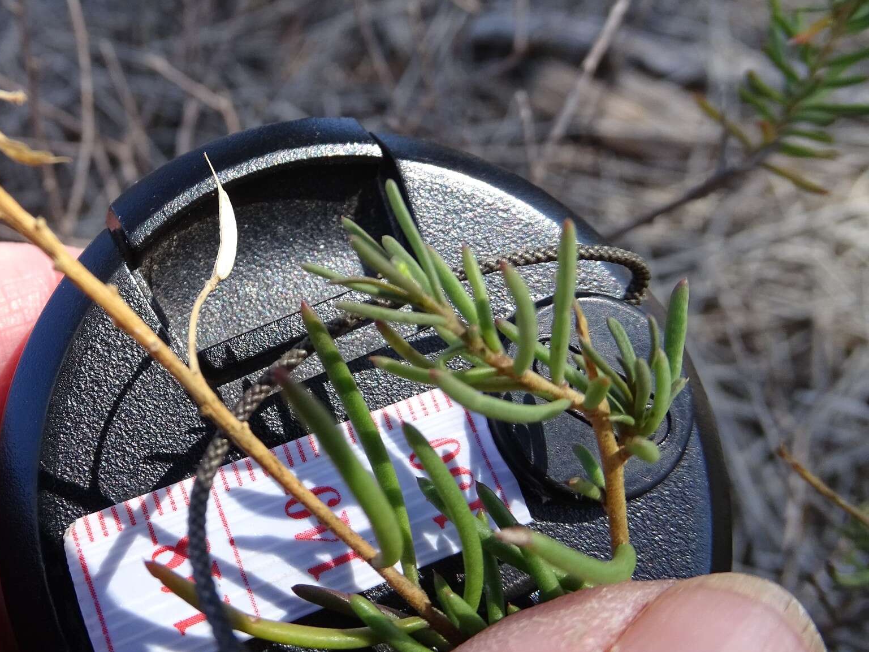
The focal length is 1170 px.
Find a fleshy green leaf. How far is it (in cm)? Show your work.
Position in the image: (367, 439)
Opposite edges: (304, 302), (418, 580)
Apparent size = √((418 − 304)² + (580 − 302)²) = 300 px
Physical size ≈ 2.6 cm
Distance from the camera = focal length × physical size / apparent size = 1170 × 2.6 / 300 = 10.1 cm
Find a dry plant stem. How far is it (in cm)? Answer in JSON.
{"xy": [80, 274], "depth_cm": 8.7}
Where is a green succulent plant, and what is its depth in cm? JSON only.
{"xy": [481, 390], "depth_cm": 9.9}
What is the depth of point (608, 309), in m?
0.134
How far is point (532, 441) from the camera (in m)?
0.129
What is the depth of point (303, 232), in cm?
14.7
